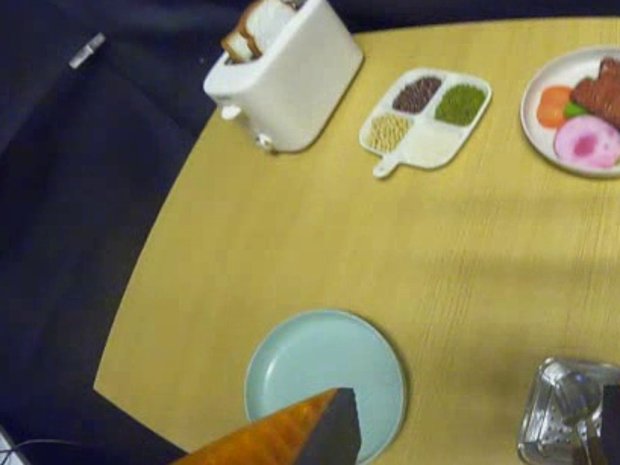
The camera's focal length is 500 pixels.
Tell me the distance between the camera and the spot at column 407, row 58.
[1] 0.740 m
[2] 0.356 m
1
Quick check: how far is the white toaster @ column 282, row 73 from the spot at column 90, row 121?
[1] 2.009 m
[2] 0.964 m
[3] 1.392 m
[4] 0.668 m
4
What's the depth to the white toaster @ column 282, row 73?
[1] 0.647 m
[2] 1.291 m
1
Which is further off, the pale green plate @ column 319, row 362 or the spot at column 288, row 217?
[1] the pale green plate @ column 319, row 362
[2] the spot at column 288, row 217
2
